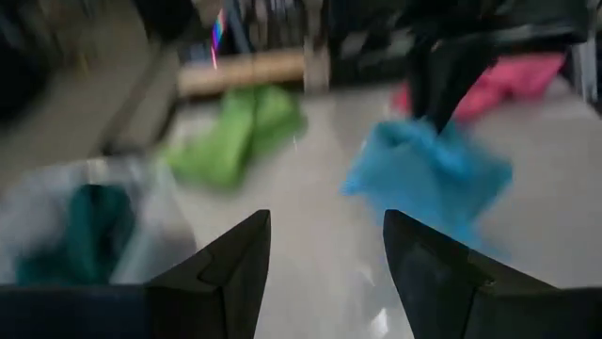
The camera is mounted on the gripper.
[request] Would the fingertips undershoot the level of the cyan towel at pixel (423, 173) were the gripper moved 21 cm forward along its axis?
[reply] nope
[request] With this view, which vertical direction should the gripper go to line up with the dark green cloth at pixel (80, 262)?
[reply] down
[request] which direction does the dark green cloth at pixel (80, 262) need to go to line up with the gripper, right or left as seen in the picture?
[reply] right
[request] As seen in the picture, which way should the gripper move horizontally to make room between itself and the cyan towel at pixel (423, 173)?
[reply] left
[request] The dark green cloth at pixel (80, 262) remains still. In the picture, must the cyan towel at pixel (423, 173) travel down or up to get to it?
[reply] down
